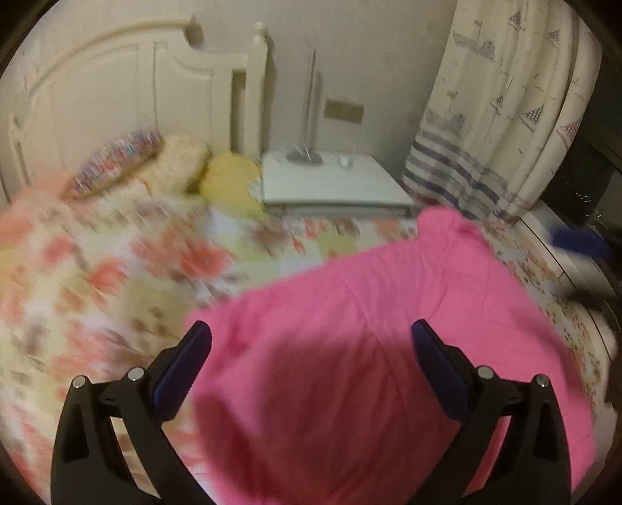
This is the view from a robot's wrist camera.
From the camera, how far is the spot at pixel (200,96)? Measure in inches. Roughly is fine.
28 inches
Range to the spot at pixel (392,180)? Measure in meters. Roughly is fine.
0.89 meters
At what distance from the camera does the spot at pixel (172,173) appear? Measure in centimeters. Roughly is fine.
61 centimeters
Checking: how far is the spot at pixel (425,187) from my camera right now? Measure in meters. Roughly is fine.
0.82 meters
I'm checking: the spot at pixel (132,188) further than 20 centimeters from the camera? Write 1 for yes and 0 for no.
1
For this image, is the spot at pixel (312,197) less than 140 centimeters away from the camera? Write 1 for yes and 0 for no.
1
